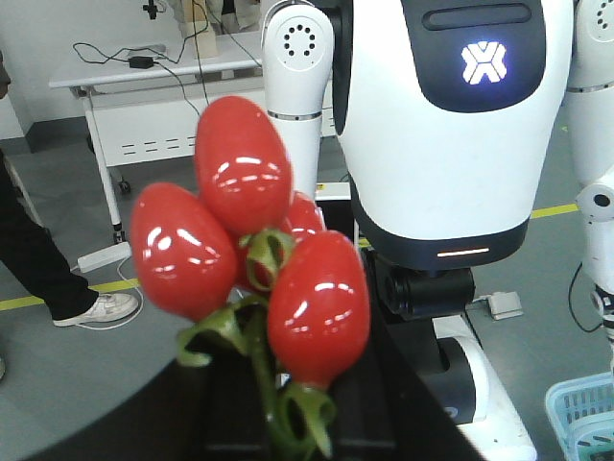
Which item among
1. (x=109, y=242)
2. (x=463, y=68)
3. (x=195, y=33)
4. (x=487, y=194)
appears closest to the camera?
(x=463, y=68)

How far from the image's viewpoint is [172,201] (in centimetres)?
8.9

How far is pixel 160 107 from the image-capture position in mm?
2095

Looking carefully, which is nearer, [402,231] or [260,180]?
[260,180]

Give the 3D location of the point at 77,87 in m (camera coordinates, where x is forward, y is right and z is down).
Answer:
(1.982, -0.905, -0.506)

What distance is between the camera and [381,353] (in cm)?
9.8

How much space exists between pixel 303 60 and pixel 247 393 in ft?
1.972

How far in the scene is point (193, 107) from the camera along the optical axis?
6.874 ft

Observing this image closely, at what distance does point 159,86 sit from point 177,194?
2.250m

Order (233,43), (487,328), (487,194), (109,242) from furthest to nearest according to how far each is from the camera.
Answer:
(109,242), (233,43), (487,328), (487,194)

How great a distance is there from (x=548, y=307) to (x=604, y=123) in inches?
47.79

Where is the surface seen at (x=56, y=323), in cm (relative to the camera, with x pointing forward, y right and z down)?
(182.1, -91.1, 43.2)

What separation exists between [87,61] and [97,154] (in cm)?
39.4

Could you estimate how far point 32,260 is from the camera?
163.2 centimetres

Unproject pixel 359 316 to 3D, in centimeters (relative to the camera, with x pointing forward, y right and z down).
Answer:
(8.6, 1.2, 1.9)

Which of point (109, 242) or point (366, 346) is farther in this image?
point (109, 242)

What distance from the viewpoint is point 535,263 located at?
1.947 m

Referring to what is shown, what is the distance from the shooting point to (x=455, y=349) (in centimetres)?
105.5

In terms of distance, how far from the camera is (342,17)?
62.9 cm

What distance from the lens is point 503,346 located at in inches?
64.23

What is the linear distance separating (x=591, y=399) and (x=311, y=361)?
141.9 centimetres

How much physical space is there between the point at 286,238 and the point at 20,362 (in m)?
1.960

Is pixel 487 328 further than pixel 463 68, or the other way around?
pixel 487 328
